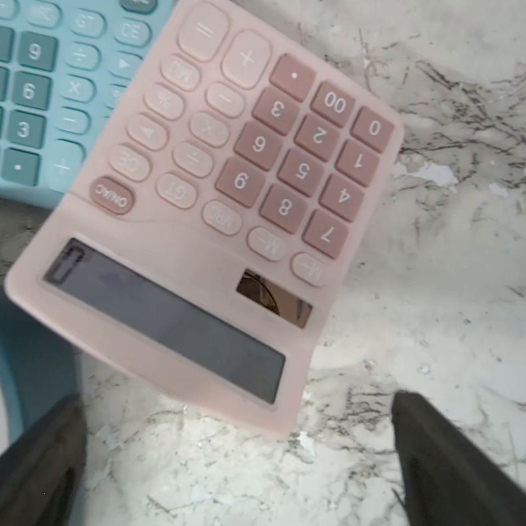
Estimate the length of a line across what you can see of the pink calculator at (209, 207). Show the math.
True size ≈ 10.9 cm
Edge pixels: (99, 139), (339, 289)
Size in pixels = √((339 − 99)² + (289 − 139)²) = 283 px
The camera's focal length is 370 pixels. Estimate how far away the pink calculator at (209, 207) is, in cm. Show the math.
Depth = focal length × true size / size in pixels = 370 × 10.9 / 283 = 14.3 cm
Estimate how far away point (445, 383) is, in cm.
17.6
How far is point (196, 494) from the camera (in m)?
0.179
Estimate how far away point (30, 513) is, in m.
0.076
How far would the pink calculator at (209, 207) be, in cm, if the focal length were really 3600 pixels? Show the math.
Depth = focal length × true size / size in pixels = 3600 × 10.9 / 283 = 138.7 cm
